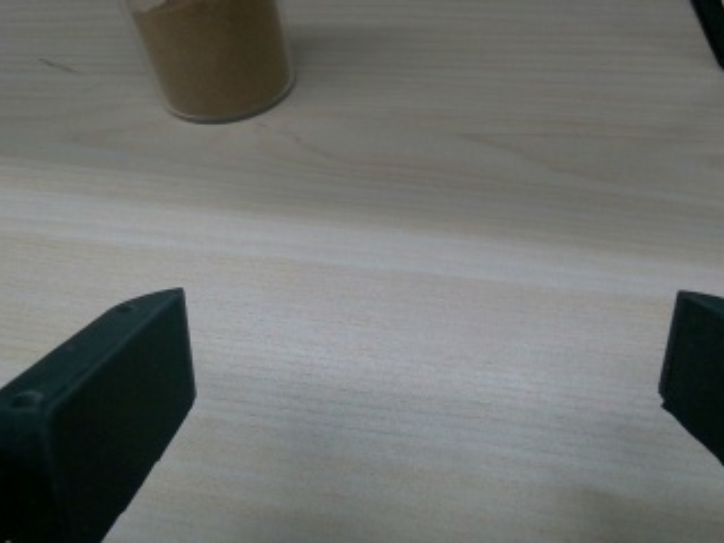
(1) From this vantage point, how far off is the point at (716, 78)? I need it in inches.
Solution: 11.9 in
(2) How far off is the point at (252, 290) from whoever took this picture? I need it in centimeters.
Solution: 21.7 cm
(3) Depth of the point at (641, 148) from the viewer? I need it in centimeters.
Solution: 26.3 cm
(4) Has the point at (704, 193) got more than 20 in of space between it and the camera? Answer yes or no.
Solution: No
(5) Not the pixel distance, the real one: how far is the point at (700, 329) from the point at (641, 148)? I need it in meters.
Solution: 0.218 m
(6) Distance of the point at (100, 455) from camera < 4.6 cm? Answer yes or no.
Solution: No
